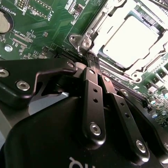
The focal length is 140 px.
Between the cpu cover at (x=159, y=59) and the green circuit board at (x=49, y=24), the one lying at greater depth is the cpu cover.
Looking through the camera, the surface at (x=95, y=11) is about 12.4 cm away.
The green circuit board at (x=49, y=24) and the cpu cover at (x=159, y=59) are 12.1 cm apart.
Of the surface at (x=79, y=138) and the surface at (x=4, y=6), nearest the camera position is the surface at (x=79, y=138).
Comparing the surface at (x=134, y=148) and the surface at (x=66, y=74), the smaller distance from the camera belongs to the surface at (x=134, y=148).
